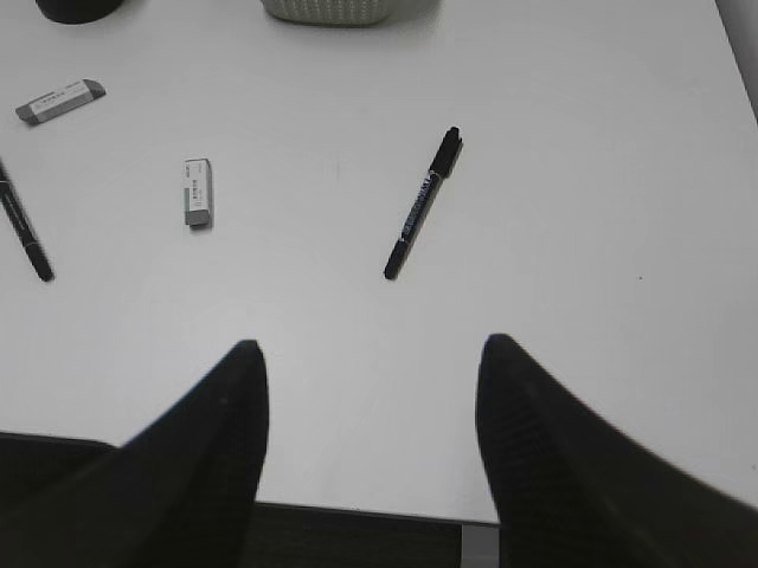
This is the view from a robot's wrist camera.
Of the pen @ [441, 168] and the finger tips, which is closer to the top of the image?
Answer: the pen @ [441, 168]
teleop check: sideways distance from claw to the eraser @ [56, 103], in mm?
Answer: left: 236
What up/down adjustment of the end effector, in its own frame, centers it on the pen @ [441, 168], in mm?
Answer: down: 38
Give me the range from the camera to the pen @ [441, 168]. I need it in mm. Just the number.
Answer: 415
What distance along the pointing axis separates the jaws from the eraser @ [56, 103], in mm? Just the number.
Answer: 362
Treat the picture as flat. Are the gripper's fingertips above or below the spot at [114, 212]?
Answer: below
